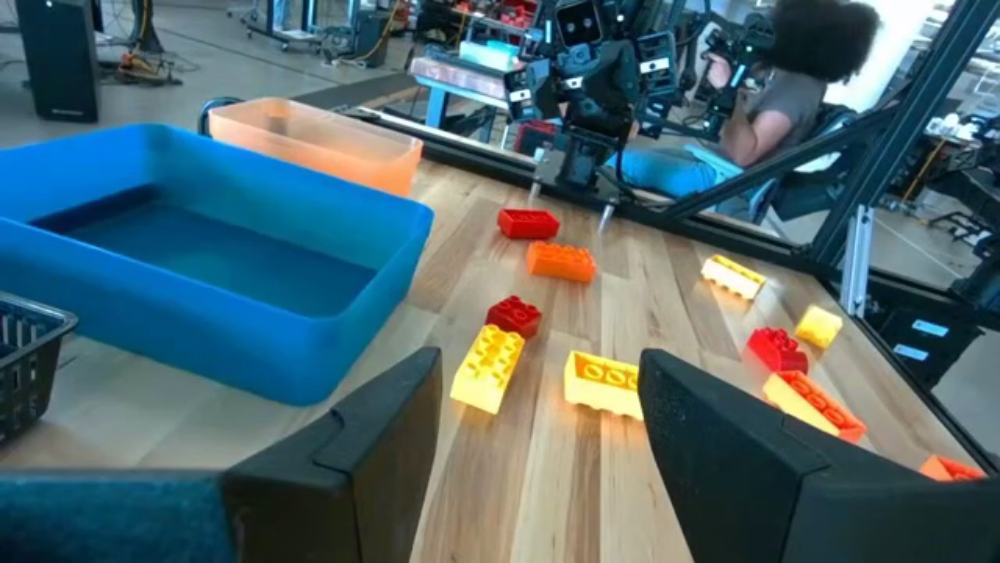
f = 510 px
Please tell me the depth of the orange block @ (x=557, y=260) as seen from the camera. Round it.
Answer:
49 cm from the camera.
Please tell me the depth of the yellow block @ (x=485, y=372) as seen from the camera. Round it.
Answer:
32 cm from the camera.
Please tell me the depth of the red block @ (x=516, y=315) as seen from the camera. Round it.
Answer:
39 cm from the camera.
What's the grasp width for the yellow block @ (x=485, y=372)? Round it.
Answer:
That'd be about 3 cm.
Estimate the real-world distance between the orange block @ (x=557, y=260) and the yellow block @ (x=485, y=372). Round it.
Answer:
roughly 20 cm
